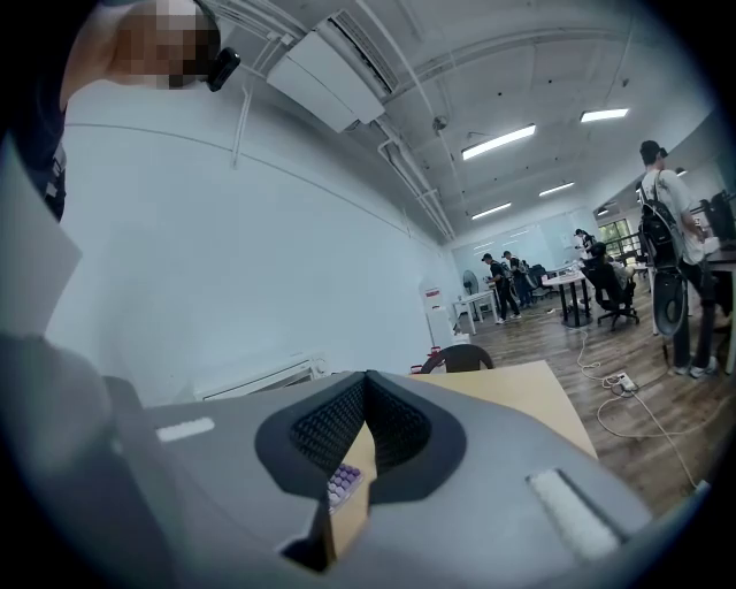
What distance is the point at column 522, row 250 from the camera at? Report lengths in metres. 4.034 metres
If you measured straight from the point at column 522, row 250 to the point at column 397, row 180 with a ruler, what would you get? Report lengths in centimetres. 413.8 centimetres
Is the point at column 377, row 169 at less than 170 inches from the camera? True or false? true
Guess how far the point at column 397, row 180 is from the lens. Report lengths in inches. 122.8 inches
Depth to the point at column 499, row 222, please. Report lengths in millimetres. 4284 millimetres
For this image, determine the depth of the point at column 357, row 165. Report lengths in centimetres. 199.0 centimetres
